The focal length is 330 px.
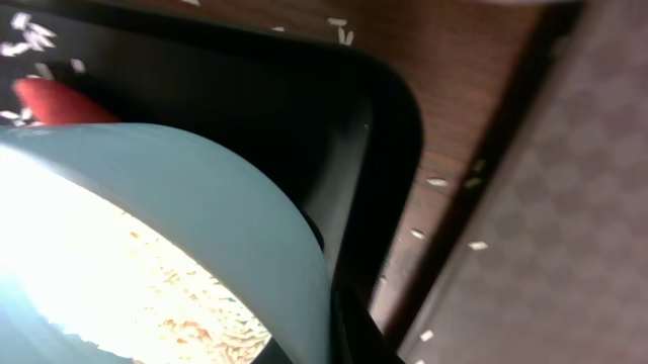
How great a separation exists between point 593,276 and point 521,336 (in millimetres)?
45

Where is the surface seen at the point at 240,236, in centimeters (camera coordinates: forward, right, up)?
(6.7, -1.8, -1.1)

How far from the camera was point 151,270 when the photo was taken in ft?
0.36

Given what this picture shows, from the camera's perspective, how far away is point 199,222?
0.06m

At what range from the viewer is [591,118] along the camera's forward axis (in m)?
0.12

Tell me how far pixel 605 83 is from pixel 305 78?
0.362 ft

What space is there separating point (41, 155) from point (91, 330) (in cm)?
8.2

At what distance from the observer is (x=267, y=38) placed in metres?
0.12

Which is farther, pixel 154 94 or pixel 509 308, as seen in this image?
pixel 509 308

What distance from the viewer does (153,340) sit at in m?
0.12

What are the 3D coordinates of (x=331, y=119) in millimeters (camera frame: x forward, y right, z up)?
(129, 2, 24)

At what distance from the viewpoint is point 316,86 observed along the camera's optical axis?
0.409 ft

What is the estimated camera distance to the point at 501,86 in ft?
0.40

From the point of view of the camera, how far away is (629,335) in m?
0.16

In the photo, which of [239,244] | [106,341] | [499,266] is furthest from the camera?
[499,266]

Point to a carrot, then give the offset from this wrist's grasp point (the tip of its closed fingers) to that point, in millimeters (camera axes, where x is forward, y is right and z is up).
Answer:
[59,101], offset (21, -94, 62)

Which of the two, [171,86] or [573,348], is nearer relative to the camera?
[171,86]

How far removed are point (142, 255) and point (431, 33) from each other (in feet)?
0.41
